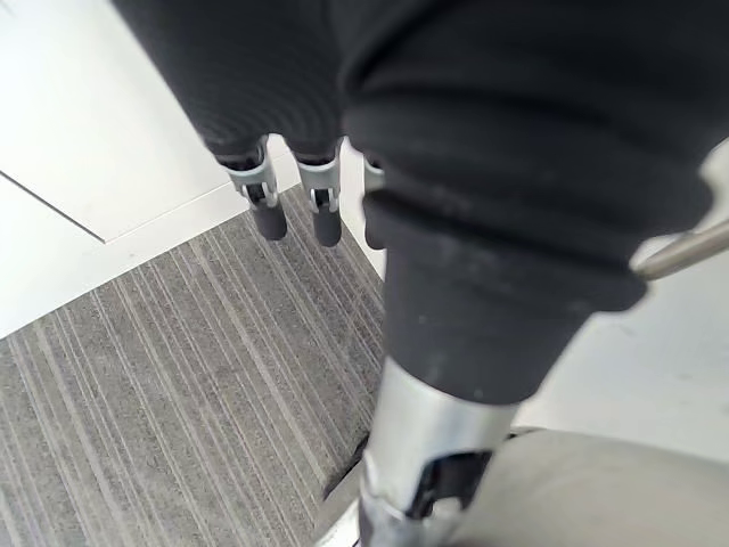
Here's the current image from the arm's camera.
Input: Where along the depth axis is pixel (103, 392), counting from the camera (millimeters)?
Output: Approx. 578 mm
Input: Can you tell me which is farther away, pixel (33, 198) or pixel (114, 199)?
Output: Pixel (114, 199)
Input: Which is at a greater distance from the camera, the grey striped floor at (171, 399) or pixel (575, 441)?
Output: The grey striped floor at (171, 399)
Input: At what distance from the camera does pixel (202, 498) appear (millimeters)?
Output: Approx. 543 mm
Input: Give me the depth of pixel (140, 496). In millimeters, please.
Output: Approx. 541 mm
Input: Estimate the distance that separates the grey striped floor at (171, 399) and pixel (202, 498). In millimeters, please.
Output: Approx. 163 mm
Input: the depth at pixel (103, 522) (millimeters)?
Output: Approx. 532 mm
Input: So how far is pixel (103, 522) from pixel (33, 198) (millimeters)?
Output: Approx. 488 mm
